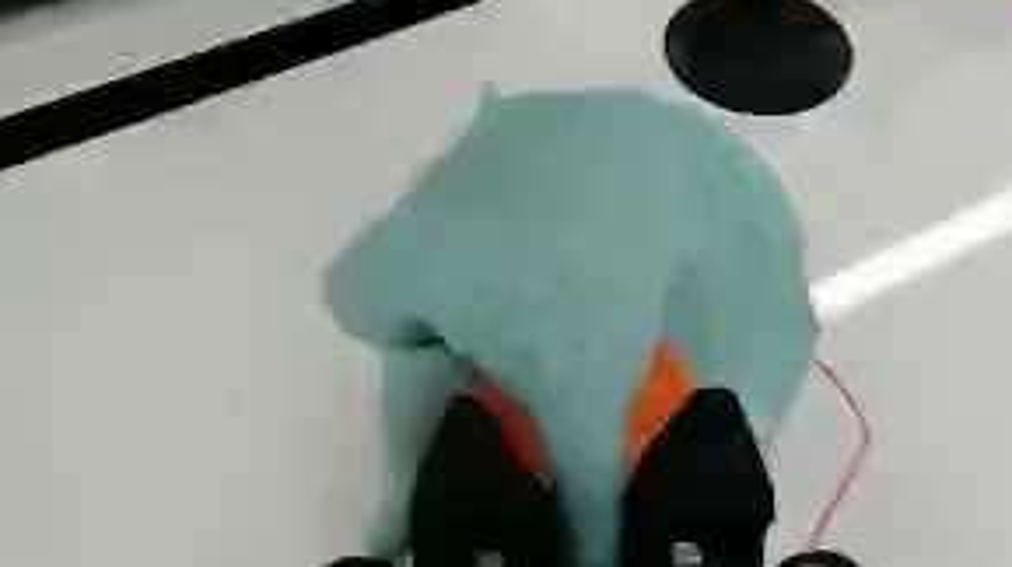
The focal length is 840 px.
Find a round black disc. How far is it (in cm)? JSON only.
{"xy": [747, 50], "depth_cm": 40.7}
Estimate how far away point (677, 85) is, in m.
0.40
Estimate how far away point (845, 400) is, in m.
0.30
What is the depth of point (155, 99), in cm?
39.4
